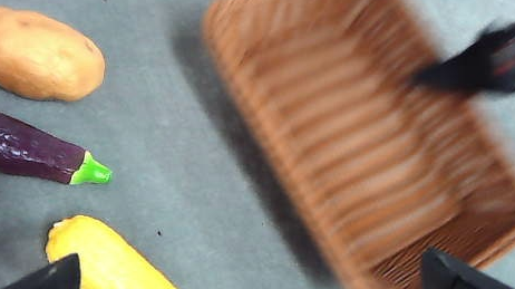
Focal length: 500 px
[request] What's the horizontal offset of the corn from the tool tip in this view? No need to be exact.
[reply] Left by 0.08 meters.
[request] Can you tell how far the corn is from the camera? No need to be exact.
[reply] 0.32 meters.
